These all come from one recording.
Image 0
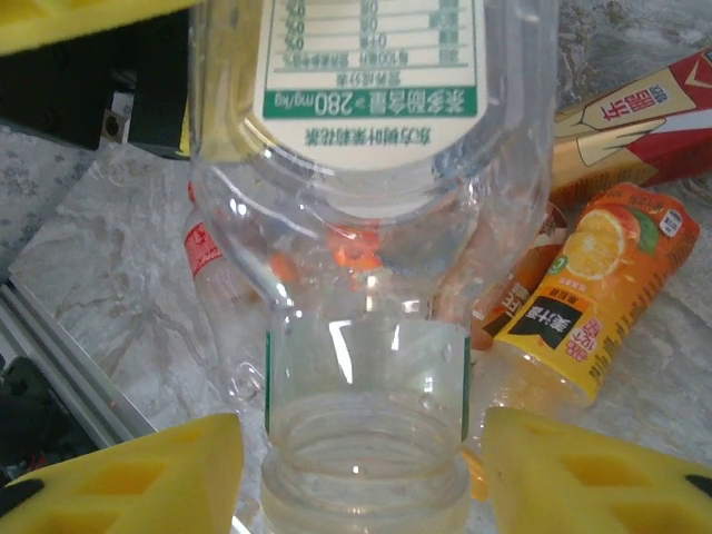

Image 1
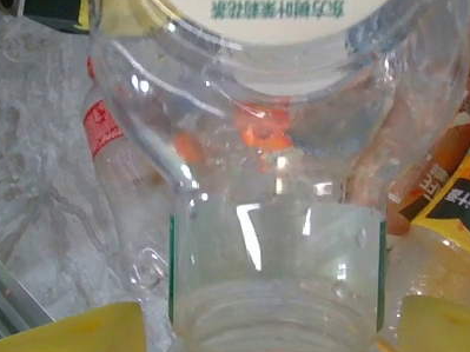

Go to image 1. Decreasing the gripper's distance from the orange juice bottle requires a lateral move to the right.
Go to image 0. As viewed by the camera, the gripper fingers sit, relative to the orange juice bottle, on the left.
